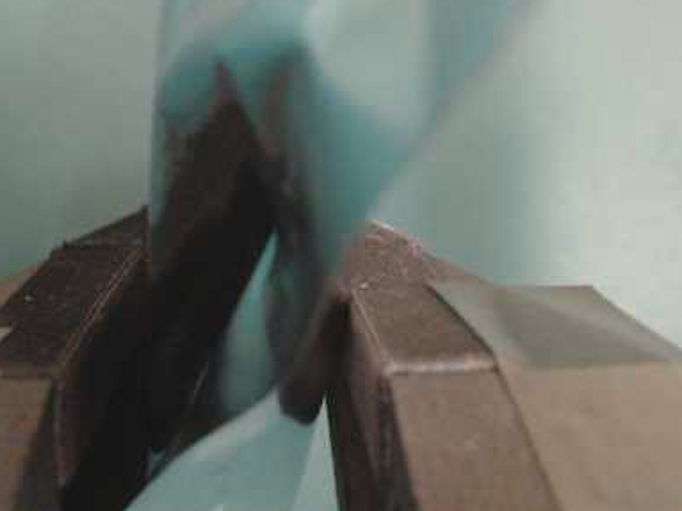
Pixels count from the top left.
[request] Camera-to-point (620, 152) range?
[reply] 19.7 cm
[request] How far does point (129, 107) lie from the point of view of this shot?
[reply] 18.8 cm
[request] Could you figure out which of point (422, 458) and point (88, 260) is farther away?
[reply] point (88, 260)
